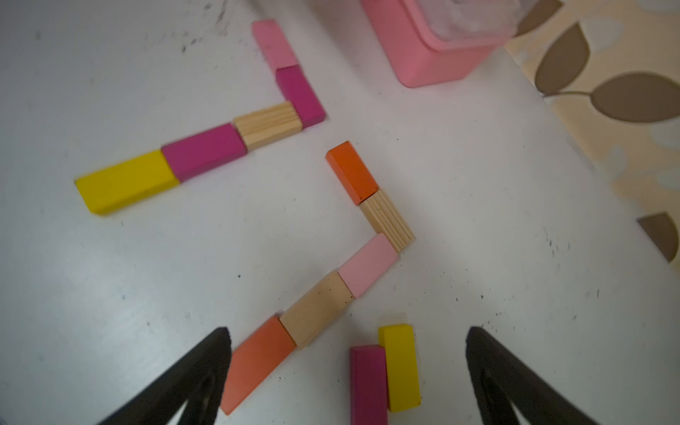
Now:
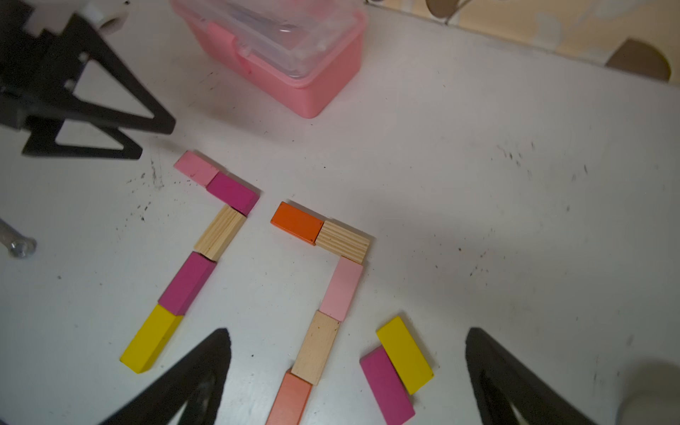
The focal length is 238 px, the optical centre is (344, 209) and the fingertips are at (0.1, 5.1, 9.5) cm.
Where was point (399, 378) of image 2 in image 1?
[387, 388]
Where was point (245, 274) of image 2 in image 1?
[273, 186]
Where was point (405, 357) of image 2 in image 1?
[400, 370]
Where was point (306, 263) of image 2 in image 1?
[339, 217]
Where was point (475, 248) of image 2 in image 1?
[494, 304]
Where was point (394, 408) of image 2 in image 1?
[367, 416]
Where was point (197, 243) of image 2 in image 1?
[239, 118]
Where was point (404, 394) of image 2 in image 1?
[385, 406]
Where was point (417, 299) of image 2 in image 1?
[427, 320]
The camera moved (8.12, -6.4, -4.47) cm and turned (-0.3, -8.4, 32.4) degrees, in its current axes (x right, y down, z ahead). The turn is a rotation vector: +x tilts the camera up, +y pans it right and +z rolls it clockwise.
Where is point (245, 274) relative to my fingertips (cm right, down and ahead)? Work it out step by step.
Match in image 1: (273, 186)
Lens distortion: small
With the camera's turn undone = (273, 186) rotated by (0.3, 8.4, -32.4) degrees = (306, 216)
Shift in x = 306 − 245 = 61 px
Pixels from centre = 306 − 344 = -38 px
Depth = (focal length × move right − pixels from centre × move ahead) / shift = (238 × 8.12 − (-38) × (-4.47)) / 61 = (1932.56 − 169.86) / 61 = 1762.7 / 61 = 28.9 cm
Right of the camera ≈ -12.0 cm
Down from the camera ≈ 7.4 cm
Offset = (right, down, depth) − fingertips = (-12.0, 7.4, 28.9) − (0.1, 5.1, 9.5) = (-12.1, 2.3, 19.4) cm
Between the fingers? no
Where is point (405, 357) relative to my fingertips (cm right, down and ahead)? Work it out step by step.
Match in image 1: (400, 370)
Lens distortion: small
With the camera's turn undone = (400, 370) rotated by (0.3, 8.4, -32.4) degrees = (521, 311)
Shift in x = 521 − 405 = 116 px
Pixels from centre = 521 − 344 = 177 px
Depth = (focal length × move right − pixels from centre × move ahead) / shift = (238 × 8.12 − 177 × (-4.47)) / 116 = (1932.56 − (-791.19)) / 116 = 2723.75 / 116 = 23.5 cm
Right of the camera ≈ 6.0 cm
Down from the camera ≈ 13.7 cm
Offset = (right, down, depth) − fingertips = (6.0, 13.7, 23.5) − (0.1, 5.1, 9.5) = (5.9, 8.6, 14.0) cm
Between the fingers? no
